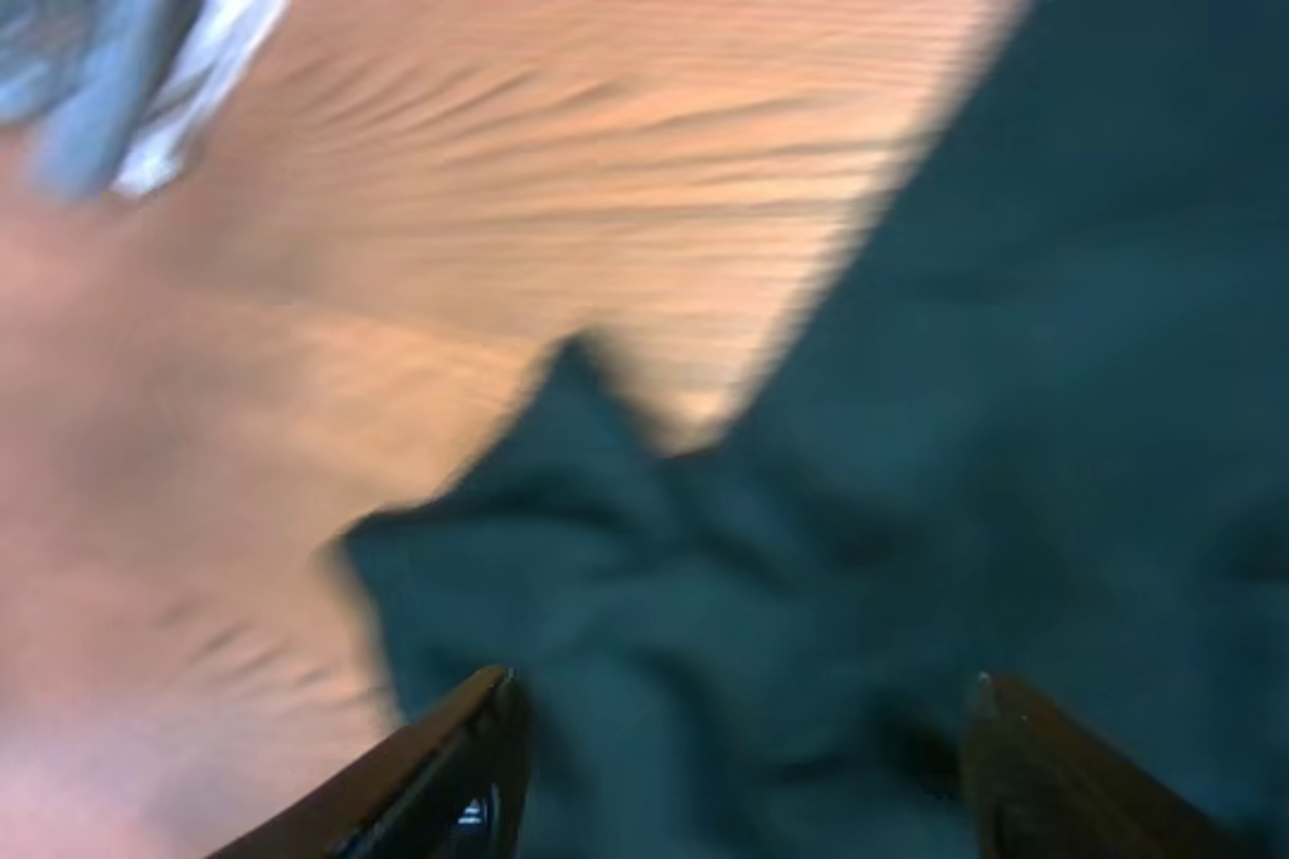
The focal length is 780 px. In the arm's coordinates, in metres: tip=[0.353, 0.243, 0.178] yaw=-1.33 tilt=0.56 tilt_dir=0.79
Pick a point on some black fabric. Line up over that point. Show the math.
Black fabric: pixel (1108, 466)
Where the gripper would land: (909, 547)
Error right in the picture ≈ 0.064 m
Error up in the picture ≈ 0.029 m
Picture right, in the arm's axes = (cos(yaw), sin(yaw)) = (cos(-1.33), sin(-1.33)) = (0.238, -0.971)
Picture up, in the arm's axes = (-sin(yaw), cos(yaw)) = (0.971, 0.238)
Move = error right × picture right + error up × picture up = 0.064 × (0.238, -0.971) + 0.029 × (0.971, 0.238) = (0.043, -0.055) m
Goal = tip + move = (0.353, 0.243) + (0.043, -0.055) = (0.396, 0.188) m
Length of the move = √(0.043² + (-0.055)²) = 0.070 m
Already lined up (within 0.02 m)? 0.070 ≥ 0.02, so no
